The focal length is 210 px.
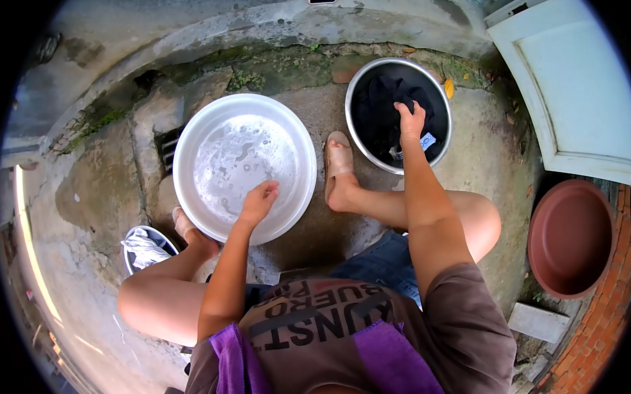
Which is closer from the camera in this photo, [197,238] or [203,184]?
[203,184]

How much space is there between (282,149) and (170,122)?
0.547 meters

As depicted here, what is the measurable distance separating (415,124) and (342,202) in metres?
0.308

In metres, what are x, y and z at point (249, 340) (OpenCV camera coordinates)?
(-0.083, 0.173, 0.208)

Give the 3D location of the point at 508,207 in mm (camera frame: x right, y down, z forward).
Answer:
(1014, 49, 780)

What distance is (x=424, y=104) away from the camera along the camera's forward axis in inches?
22.32

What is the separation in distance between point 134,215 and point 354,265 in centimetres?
99.0

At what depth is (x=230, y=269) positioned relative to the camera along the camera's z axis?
0.366m

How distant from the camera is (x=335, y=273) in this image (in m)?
0.496

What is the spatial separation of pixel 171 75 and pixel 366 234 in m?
0.952

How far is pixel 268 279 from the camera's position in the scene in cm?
74.4

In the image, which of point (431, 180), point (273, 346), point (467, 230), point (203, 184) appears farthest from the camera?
point (203, 184)

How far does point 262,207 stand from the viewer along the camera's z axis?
467mm

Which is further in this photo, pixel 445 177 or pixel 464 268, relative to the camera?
pixel 445 177

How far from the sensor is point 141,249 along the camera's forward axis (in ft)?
2.020

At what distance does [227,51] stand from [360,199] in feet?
2.181

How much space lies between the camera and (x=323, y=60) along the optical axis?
2.066 ft

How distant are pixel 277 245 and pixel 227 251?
35.1 centimetres

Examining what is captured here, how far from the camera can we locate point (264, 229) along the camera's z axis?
23.83 inches

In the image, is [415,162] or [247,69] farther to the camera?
[247,69]

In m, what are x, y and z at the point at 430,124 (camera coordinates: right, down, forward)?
(0.378, -0.244, 0.604)

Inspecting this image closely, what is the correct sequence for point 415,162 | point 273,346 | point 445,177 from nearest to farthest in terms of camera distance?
point 273,346
point 415,162
point 445,177

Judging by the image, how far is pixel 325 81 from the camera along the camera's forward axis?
0.641 m
